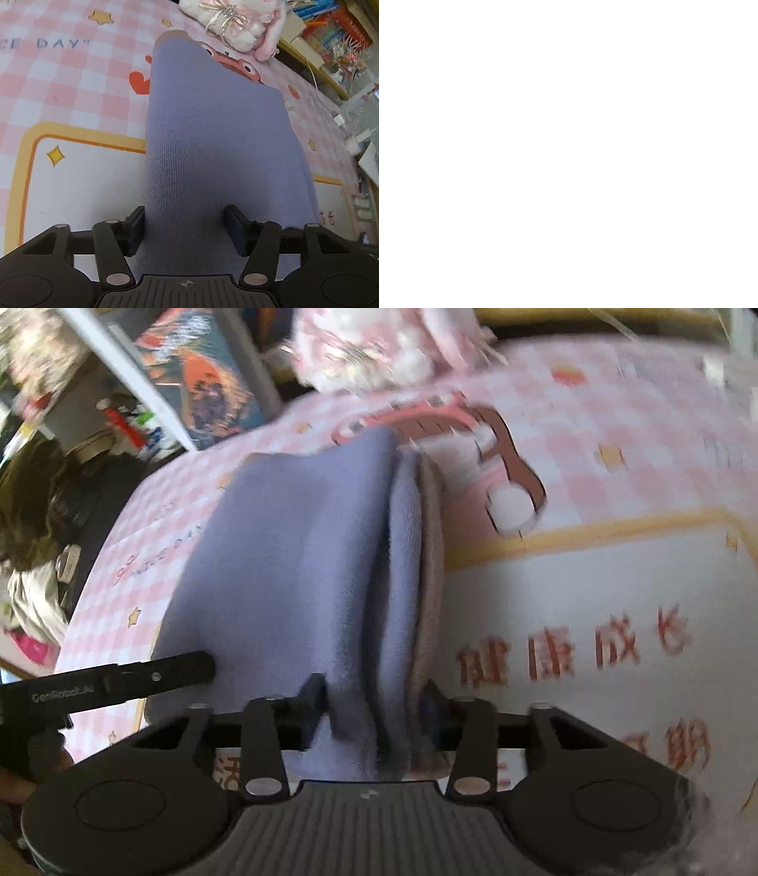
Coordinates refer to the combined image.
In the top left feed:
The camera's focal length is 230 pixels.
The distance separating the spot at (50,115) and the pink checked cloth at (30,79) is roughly 1.8 in.
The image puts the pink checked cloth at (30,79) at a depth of 6.6 in.
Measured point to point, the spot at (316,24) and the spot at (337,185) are 15.0 in apart.
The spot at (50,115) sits 6.6 in from the camera.
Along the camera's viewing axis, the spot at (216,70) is 8.6 in out.
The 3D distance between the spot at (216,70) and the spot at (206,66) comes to 0.5 in.
